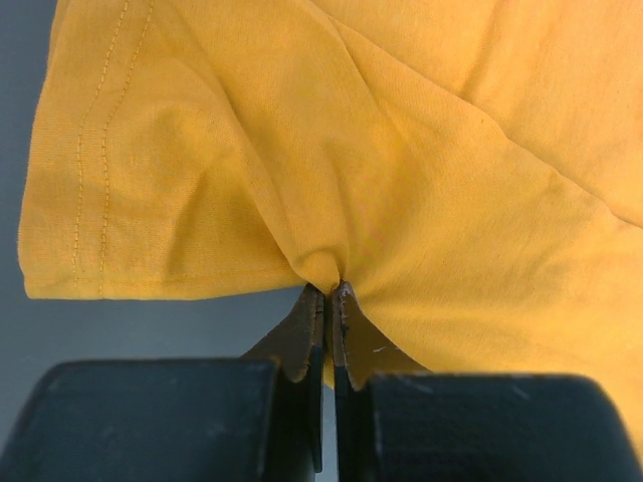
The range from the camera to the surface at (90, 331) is 148 mm.
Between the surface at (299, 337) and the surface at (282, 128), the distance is 73 mm.
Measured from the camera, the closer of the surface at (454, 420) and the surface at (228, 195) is the surface at (454, 420).
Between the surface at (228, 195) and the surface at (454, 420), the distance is 116 mm.
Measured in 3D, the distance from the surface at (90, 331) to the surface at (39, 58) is 98 mm.
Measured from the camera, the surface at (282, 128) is 131 mm away.
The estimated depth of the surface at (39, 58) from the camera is 131 mm.
